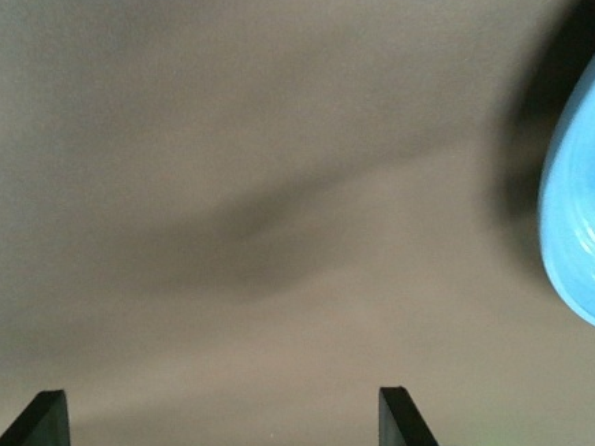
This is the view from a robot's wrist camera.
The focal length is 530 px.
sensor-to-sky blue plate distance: 20.6 cm.
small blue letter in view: N.
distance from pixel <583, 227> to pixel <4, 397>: 27.5 cm.
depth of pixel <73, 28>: 14.8 cm.
